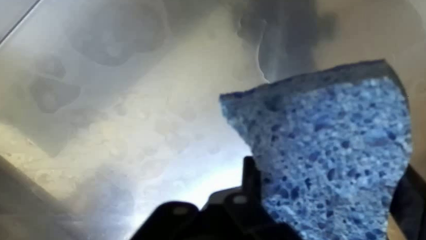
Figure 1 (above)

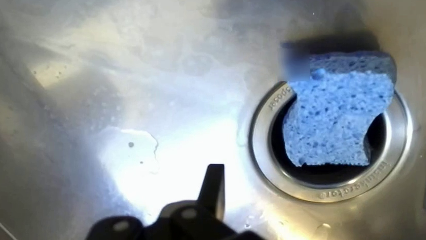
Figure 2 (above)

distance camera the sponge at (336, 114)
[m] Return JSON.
{"value_m": 0.255}

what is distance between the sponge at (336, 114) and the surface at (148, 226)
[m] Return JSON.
{"value_m": 0.177}

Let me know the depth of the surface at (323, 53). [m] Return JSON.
{"value_m": 0.246}

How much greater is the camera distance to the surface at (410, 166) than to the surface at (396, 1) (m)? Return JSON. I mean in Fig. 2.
{"value_m": 0.051}

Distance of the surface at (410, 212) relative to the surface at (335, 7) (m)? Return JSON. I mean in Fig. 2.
{"value_m": 0.181}

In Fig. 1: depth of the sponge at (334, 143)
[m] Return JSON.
{"value_m": 0.136}

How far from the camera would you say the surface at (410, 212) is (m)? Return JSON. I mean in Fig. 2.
{"value_m": 0.294}

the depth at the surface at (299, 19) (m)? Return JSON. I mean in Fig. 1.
{"value_m": 0.296}

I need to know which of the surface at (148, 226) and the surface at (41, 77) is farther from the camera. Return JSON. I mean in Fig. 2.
{"value": "surface at (41, 77)"}

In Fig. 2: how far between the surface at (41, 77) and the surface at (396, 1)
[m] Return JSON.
{"value_m": 0.239}

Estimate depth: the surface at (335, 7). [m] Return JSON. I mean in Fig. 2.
{"value_m": 0.232}

